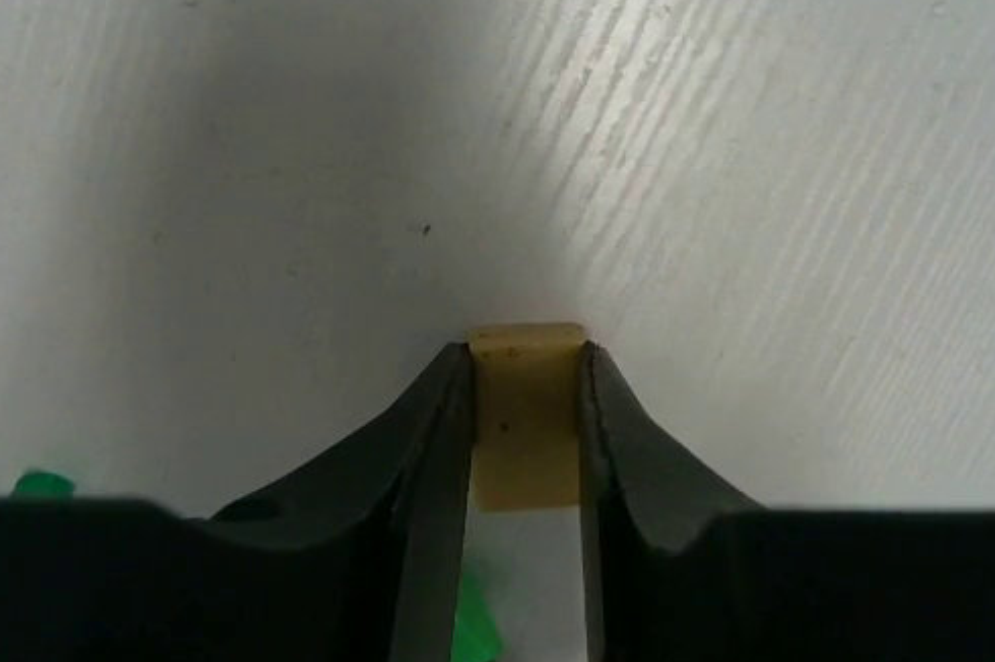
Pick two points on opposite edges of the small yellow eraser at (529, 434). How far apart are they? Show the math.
Actual span ≈ 3.4 cm
Endpoints: (527, 326), (532, 509)
Span in pixels = sqrt((532 - 527)^2 + (509 - 326)^2) = 183 px
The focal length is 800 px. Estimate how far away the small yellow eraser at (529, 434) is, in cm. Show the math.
Distance = focal length * actual span / span in pixels = 800 * 3.4 / 183 = 14.9 cm
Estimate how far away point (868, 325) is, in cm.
16.1
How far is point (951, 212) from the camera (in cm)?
15.7
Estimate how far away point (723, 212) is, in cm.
15.1
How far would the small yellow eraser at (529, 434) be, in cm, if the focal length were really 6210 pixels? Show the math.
Distance = focal length * actual span / span in pixels = 6210 * 3.4 / 183 = 115.4 cm
